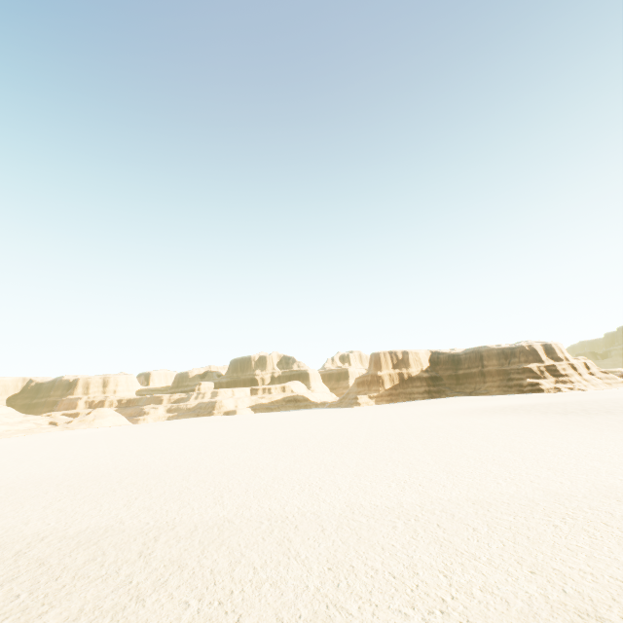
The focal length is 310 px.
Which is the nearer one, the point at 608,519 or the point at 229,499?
the point at 608,519

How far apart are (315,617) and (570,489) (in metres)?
9.33

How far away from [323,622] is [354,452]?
1486cm

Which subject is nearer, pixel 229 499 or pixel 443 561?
pixel 443 561

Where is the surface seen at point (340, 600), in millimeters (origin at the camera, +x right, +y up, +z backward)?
(487, -4897, -5285)

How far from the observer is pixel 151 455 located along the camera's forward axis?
24.8 metres

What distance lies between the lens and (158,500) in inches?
473

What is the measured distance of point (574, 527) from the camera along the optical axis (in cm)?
720

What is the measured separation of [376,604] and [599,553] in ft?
15.2

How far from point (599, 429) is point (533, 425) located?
14.5 ft

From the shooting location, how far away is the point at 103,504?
39.6ft

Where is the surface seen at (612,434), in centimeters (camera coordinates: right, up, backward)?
(1733, -708, -1792)

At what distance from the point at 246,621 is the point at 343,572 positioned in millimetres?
2017

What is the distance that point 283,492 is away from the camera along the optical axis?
1183cm

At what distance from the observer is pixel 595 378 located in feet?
253

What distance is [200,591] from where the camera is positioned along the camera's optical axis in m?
5.86

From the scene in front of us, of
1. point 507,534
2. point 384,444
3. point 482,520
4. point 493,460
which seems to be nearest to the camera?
point 507,534

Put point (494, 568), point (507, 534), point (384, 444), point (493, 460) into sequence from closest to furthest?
point (494, 568) < point (507, 534) < point (493, 460) < point (384, 444)

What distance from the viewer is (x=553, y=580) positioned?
535 centimetres

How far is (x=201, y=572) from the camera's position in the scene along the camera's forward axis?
21.4 feet

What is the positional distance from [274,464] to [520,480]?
11.5m

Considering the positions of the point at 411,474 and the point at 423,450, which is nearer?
the point at 411,474

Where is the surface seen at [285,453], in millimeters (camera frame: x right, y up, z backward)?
(-1707, -9371, -20609)
